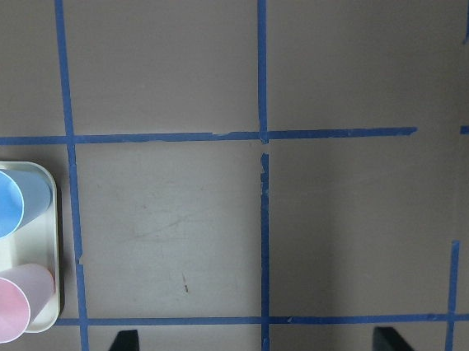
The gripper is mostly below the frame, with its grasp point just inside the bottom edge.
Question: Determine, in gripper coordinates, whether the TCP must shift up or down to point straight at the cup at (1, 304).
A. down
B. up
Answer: A. down

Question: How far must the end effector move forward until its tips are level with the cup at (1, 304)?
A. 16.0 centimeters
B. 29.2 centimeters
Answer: B. 29.2 centimeters

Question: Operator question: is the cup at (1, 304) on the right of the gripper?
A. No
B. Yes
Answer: A. No

